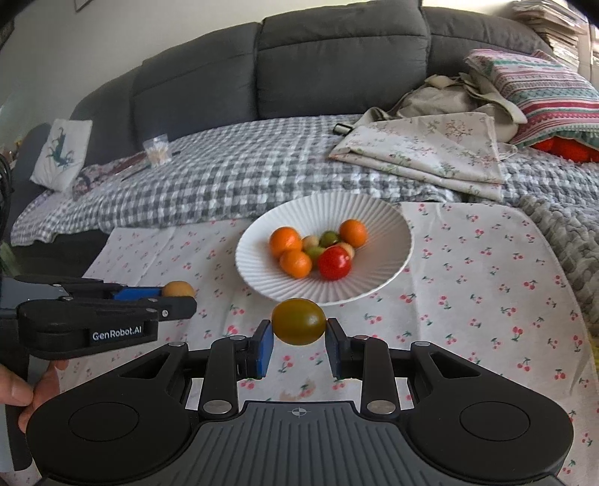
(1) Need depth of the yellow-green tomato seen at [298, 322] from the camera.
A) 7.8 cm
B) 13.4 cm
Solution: B)
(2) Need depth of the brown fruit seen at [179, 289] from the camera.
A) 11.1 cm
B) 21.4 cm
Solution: B)
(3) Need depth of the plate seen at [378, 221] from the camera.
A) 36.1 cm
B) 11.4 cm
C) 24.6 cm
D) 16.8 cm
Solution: A)
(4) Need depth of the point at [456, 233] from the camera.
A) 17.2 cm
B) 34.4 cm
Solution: B)
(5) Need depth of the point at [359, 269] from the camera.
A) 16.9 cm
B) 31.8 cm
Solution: B)
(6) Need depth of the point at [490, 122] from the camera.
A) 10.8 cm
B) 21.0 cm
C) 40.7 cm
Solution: C)
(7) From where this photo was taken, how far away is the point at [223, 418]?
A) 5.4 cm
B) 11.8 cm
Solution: A)
